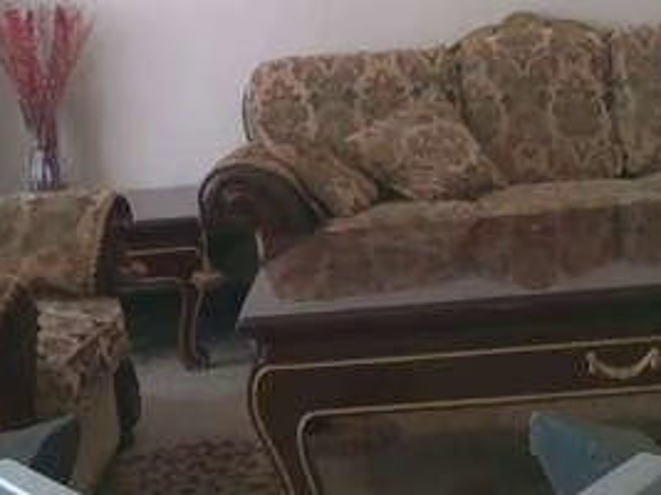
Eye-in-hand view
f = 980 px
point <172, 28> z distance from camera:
3653 mm.
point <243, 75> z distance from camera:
3685 mm.
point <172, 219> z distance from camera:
2935 mm.
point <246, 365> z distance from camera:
3026 mm.
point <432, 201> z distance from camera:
3105 mm.
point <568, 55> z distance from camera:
3406 mm.
